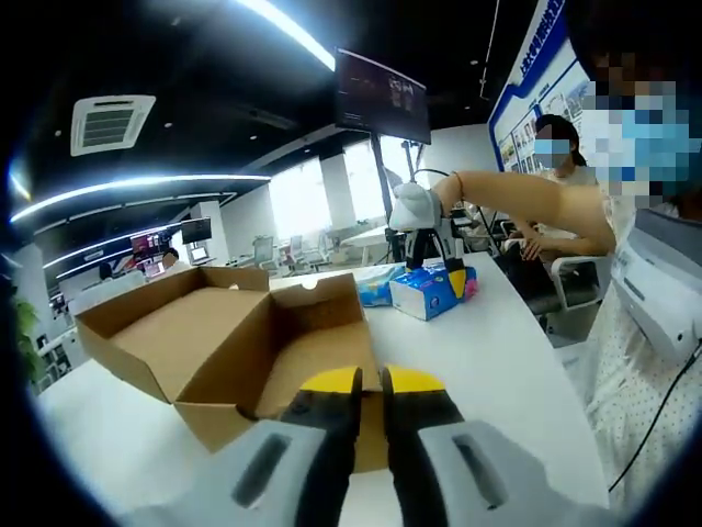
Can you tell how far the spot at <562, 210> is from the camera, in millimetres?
299 mm.
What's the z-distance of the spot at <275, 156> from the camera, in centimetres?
411.1 cm.
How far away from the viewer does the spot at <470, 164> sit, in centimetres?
372.2 cm.
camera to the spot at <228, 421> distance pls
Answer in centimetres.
10.9 cm.
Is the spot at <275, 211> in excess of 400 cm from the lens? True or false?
True.
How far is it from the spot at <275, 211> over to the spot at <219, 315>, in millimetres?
5480 mm.
